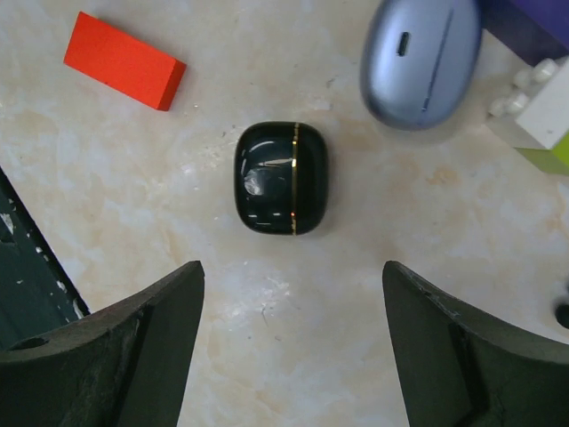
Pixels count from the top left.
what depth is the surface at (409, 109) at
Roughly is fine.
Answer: The camera is 6 in from the surface at (409, 109).
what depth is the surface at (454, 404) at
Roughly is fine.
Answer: The camera is 3 in from the surface at (454, 404).
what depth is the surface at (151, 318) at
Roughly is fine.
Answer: The camera is 4 in from the surface at (151, 318).
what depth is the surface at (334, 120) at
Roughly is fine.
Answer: The camera is 7 in from the surface at (334, 120).
